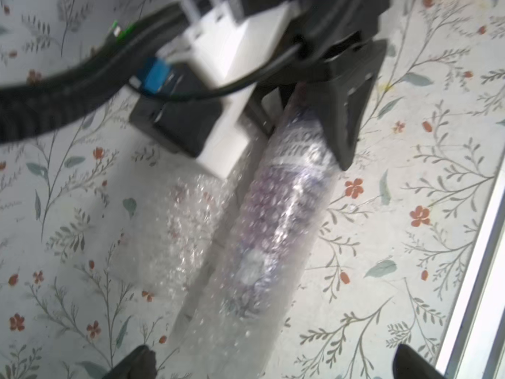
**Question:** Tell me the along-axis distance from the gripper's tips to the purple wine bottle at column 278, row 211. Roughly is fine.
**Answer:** 9 centimetres

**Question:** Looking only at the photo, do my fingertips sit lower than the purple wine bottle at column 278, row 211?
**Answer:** yes

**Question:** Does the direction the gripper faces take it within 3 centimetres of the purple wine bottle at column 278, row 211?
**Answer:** yes

